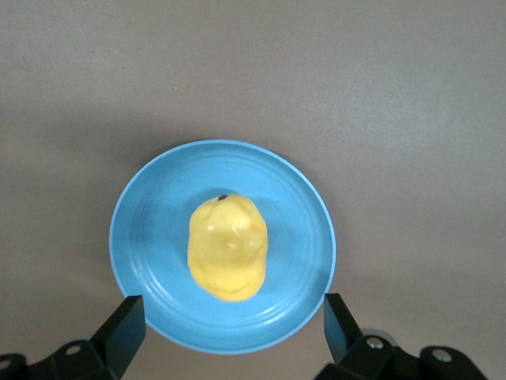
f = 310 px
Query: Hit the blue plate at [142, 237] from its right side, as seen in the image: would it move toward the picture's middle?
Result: no
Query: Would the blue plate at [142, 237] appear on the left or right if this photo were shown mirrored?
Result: right
